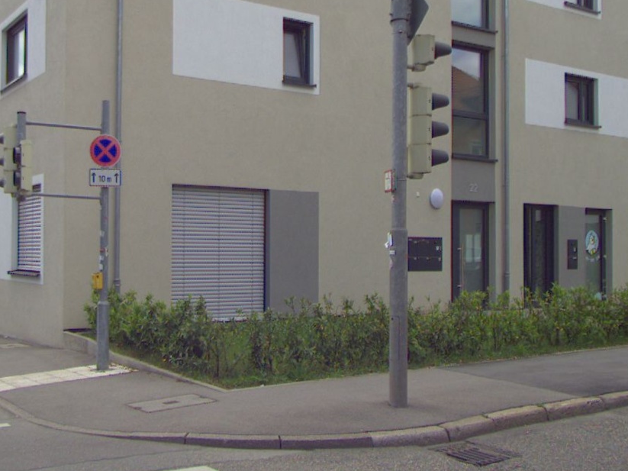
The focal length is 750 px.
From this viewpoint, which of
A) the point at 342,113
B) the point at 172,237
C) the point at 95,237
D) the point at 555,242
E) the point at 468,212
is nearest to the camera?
the point at 95,237

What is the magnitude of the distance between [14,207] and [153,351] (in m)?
6.18

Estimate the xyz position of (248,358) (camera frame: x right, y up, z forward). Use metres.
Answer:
(-0.80, -1.41, 8.97)

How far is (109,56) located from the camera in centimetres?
1214

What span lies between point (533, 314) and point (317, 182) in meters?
5.03

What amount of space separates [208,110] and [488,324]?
231 inches

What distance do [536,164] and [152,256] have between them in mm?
10587

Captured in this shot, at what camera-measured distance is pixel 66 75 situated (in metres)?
11.6

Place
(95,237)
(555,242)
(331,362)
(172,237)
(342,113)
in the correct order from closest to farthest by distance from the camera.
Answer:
1. (331,362)
2. (95,237)
3. (172,237)
4. (342,113)
5. (555,242)

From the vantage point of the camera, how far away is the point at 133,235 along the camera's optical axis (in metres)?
12.4

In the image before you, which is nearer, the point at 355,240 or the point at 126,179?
the point at 126,179

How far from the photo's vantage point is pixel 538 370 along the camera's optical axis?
9152 mm

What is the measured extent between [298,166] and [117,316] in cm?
550

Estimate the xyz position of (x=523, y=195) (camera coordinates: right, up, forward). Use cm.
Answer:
(488, 92, 1901)

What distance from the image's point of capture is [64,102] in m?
11.6

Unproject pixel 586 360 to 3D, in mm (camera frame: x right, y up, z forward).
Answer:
(3290, -1483, 10007)

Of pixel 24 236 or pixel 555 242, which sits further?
pixel 555 242

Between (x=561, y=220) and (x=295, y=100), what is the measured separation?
28.1ft

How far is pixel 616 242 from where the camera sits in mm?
21385

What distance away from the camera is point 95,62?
39.1 feet

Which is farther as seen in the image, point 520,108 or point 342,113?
point 520,108

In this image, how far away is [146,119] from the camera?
12546mm

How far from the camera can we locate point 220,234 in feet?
44.8
